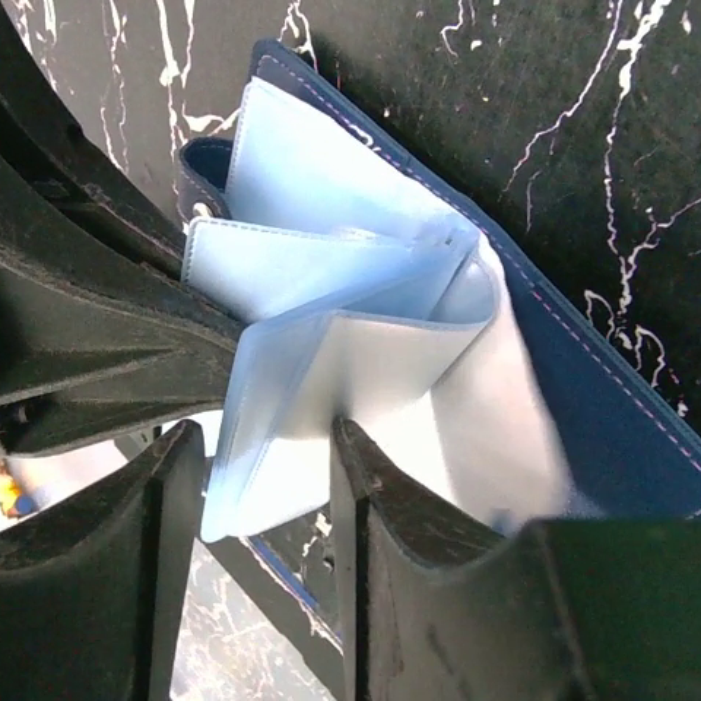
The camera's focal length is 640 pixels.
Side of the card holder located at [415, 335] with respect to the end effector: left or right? Right.
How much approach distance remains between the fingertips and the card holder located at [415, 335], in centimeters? Roughly 0.5 cm.
